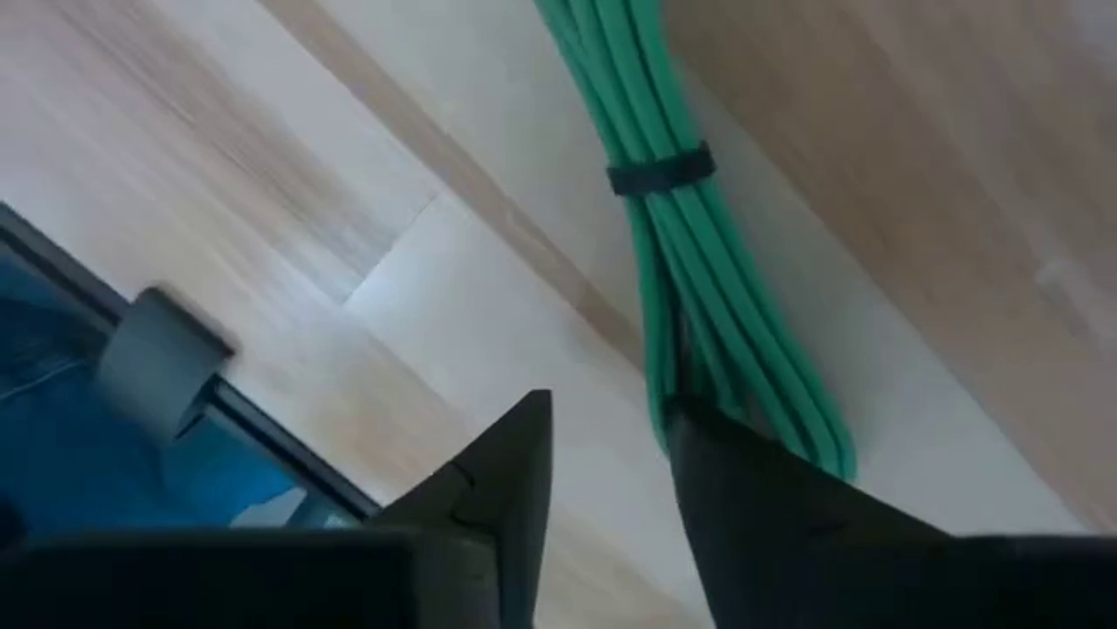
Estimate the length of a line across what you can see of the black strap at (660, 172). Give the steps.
True size: about 1.5 cm
Edge pixels: (611, 186), (712, 159)
Apparent size = sqrt((712 - 611)^2 + (186 - 159)^2) = 105 px
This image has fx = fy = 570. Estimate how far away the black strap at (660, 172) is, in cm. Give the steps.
Distance = focal length * true size / apparent size = 570 * 1.5 / 105 = 8.1 cm
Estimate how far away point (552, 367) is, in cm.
11.8
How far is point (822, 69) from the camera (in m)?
0.073
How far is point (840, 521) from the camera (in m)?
0.061
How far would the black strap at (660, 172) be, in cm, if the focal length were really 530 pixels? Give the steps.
Distance = focal length * true size / apparent size = 530 * 1.5 / 105 = 7.6 cm
